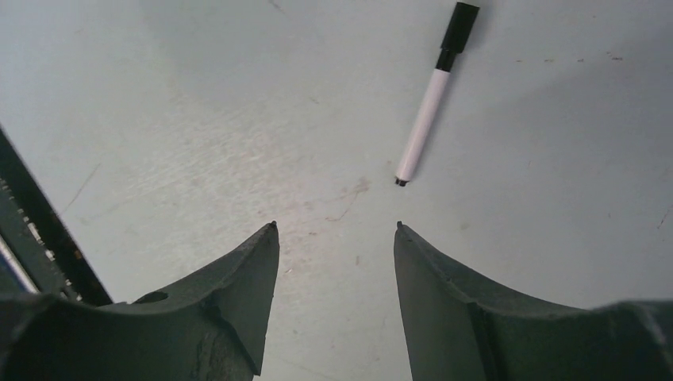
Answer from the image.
By my estimate, the point at (140, 92) is 24.2cm from the camera.
The Euclidean distance from the point at (246, 312) to the point at (378, 317) measures 18.4cm.
The point at (372, 184) appears at a camera distance of 22.5cm.
The 3D distance between the point at (372, 184) and the point at (294, 353) comes to 16.7cm.
Of the point at (246, 312) and the point at (378, 317), the camera is farther from the point at (378, 317).
The point at (294, 353) lies at roughly 28.9cm from the camera.
The range from the camera to the point at (272, 170) is 23.8cm.
From where the picture was taken, the point at (207, 211) is about 26.2cm away.
